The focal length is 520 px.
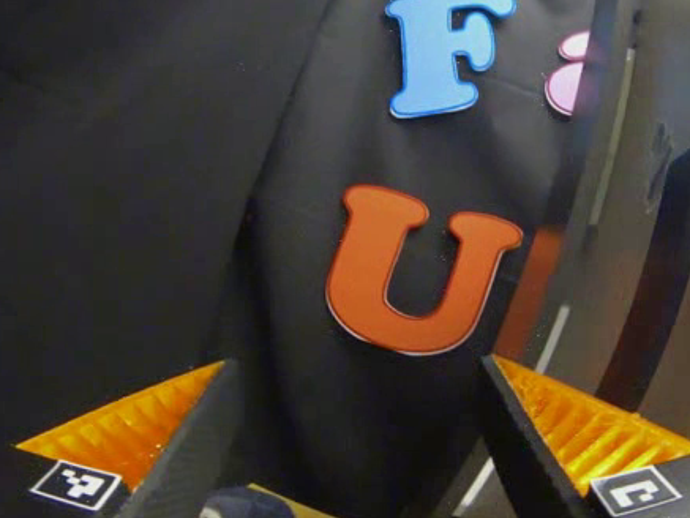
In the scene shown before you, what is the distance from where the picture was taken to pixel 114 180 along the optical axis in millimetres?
582

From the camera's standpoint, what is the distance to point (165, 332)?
0.74 meters

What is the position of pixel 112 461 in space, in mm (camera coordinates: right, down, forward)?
(-51, 55, 97)

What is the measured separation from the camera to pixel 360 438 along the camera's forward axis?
2.646 feet

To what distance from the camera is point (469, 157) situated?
834 millimetres

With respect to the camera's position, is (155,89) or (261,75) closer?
(155,89)

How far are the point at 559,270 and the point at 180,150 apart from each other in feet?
1.79

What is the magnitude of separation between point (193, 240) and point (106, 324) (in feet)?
0.64

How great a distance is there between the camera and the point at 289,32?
2.629 ft

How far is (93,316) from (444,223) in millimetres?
565

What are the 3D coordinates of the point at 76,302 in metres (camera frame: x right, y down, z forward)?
(-0.340, 0.081, 0.584)

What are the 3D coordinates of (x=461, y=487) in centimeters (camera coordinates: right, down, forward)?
(7.5, 18.5, 31.3)

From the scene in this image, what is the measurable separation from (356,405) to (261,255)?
12.64 inches

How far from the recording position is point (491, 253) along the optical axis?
0.80 meters

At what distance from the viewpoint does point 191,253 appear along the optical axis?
29.09 inches

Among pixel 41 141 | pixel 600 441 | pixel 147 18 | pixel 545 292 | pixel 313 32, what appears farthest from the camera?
pixel 313 32

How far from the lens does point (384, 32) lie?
90.2 centimetres

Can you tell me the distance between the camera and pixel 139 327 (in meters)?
0.69

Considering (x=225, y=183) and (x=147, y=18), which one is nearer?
(x=147, y=18)

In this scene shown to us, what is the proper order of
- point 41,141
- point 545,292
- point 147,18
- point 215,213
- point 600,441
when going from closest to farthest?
point 600,441 < point 545,292 < point 41,141 < point 147,18 < point 215,213

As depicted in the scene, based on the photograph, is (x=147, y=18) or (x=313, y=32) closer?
(x=147, y=18)

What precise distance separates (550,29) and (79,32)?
0.83 meters

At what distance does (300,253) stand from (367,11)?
0.57 metres
